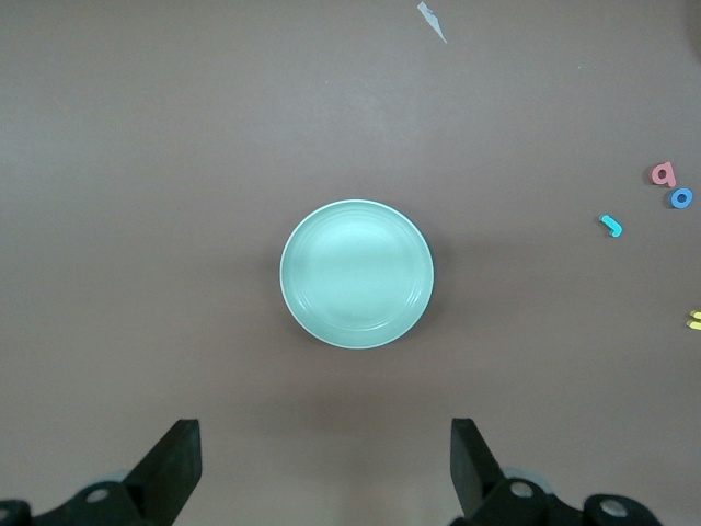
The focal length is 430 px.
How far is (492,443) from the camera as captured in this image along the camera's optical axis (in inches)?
24.23

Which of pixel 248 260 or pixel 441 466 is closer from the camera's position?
pixel 248 260

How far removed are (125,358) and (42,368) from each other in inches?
5.13

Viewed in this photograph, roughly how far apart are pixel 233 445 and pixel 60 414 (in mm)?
267

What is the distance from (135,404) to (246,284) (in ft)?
0.852

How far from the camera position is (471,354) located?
1.926 ft

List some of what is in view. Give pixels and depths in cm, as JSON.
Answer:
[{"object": "green plate", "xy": [356, 275], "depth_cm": 56.5}]

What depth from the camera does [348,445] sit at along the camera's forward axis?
626mm

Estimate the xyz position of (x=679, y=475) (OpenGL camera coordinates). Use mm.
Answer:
(473, -301, -613)

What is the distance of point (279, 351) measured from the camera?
59.8cm

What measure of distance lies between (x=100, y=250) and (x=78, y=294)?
7.5 centimetres

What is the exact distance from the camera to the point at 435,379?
597 millimetres

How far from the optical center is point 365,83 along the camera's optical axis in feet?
1.695

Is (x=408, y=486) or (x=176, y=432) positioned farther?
(x=408, y=486)

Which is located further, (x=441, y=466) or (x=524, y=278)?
(x=441, y=466)

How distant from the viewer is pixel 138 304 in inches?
23.30

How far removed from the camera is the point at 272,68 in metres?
0.517

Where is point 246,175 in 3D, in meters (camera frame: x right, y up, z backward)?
(-0.138, 0.119, -0.547)
